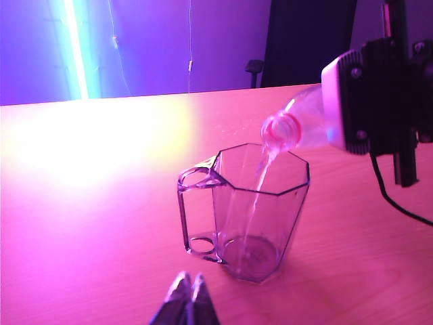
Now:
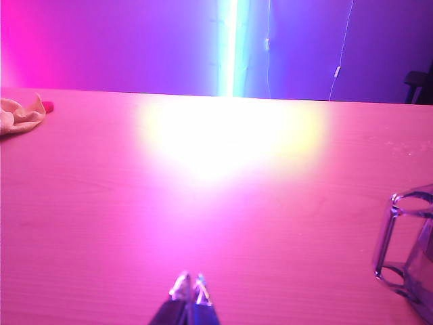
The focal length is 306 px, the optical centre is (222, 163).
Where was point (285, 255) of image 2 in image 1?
[112, 255]
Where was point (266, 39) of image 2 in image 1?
[114, 37]
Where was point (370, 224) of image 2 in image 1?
[196, 203]
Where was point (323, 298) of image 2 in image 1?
[146, 285]
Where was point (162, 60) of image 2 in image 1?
out of view
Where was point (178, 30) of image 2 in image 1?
[7, 32]
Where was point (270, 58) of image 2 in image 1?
[122, 56]
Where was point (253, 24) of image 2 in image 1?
[95, 21]
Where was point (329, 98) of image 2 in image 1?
[189, 90]
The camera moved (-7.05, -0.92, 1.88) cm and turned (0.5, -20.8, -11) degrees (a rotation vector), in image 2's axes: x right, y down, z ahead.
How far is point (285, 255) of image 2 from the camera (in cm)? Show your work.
In image 1: (112, 255)
Lens distortion: small
Corrected for the turn = (112, 255) rotated by (-0.5, 20.8, 11) degrees = (212, 241)
Disparity in x = 212 − 285 = -73 px
Pixels from centre = 212 − 222 = -10 px
Depth = (focal length × move right − pixels from centre × move ahead) ÷ disparity = (306 × (-7.05) − (-10) × 1.88) ÷ (-73) = (-2157.3 − (-18.8)) ÷ (-73) = -2138.5 ÷ (-73) = 29.3 cm
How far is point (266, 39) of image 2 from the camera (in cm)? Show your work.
In image 1: (114, 37)
Lens distortion: small
Corrected for the turn = (114, 37) rotated by (-0.5, 20.8, 11) degrees = (253, 39)
Disparity in x = 253 − 266 = -13 px
Pixels from centre = 253 − 222 = 31 px
Depth = (focal length × move right − pixels from centre × move ahead) ÷ disparity = (306 × (-7.05) − 31 × 1.88) ÷ (-13) = (-2157.3 − 58.28) ÷ (-13) = -2215.58 ÷ (-13) = 170.4 cm
